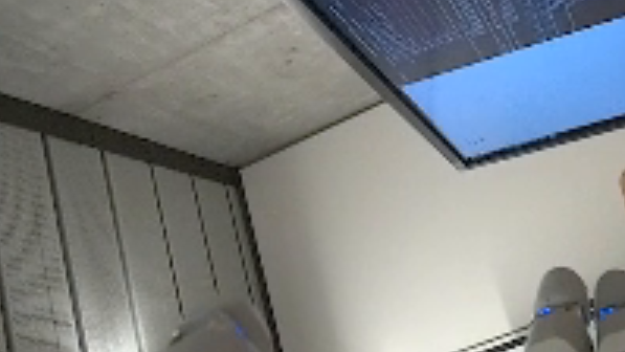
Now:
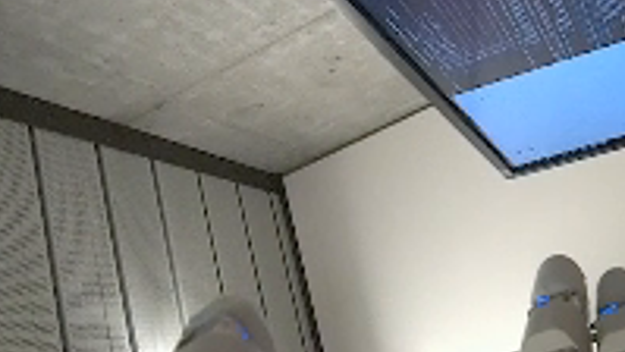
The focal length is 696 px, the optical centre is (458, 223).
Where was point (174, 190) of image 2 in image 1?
[125, 181]
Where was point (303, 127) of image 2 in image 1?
[259, 119]
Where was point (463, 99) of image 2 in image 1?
[412, 89]
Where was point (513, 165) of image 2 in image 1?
[465, 157]
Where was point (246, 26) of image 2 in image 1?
[198, 15]
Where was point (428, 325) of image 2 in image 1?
[385, 319]
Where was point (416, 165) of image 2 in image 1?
[372, 158]
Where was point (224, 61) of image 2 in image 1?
[176, 50]
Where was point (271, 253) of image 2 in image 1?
[226, 245]
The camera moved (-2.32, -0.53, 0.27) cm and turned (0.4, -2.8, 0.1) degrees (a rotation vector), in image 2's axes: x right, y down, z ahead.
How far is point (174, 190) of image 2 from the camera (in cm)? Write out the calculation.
Match in image 1: (125, 181)
Lens distortion: small
Without the rotation = (125, 181) rotated by (-0.4, 2.8, -0.1) degrees = (166, 187)
Shift in x = 166 - 174 = -8 px, too small to triangulate
Depth by eye ≈ 210.0 cm
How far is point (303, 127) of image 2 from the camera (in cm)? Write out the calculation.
Match in image 1: (259, 119)
Lens distortion: small, but non-square pixels can throw off triangulation
Depth by eye ≈ 232.5 cm
